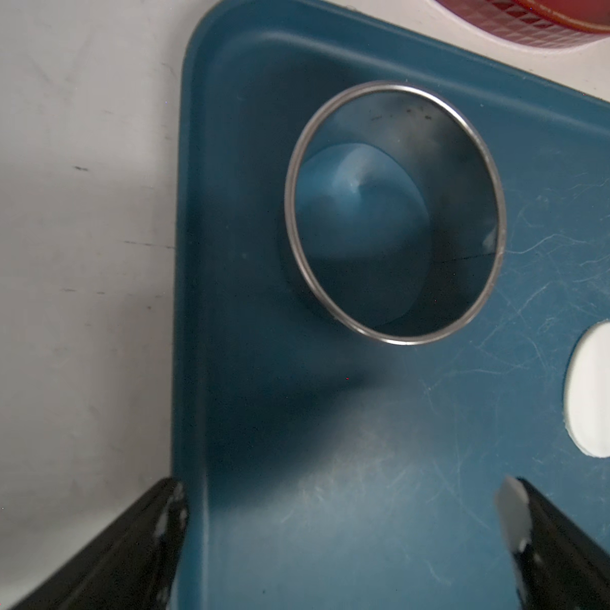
Looking down the gripper's axis, the fingertips are behind the blue tray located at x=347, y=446 by 3.1 cm.
